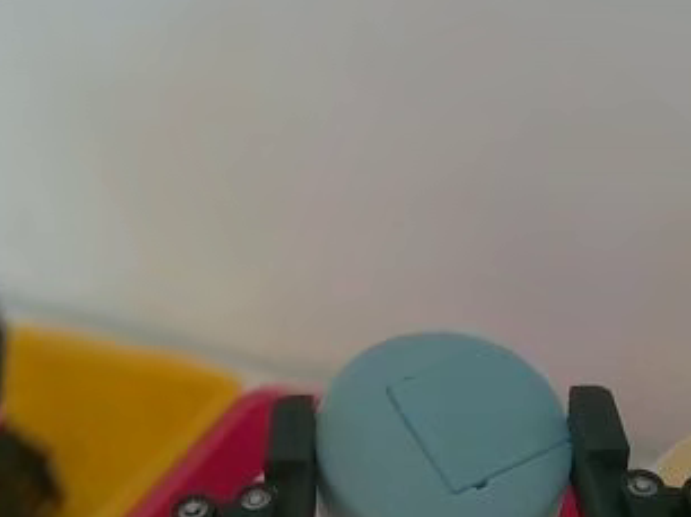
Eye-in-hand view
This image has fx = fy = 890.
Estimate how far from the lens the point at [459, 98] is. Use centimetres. 39.8 centimetres.
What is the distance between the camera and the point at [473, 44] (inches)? 15.0 inches.
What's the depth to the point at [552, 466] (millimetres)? 160 millimetres.
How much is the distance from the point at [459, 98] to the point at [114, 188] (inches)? 9.5 inches.
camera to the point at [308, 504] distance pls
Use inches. 6.0 inches.
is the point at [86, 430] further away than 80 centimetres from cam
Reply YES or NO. NO.
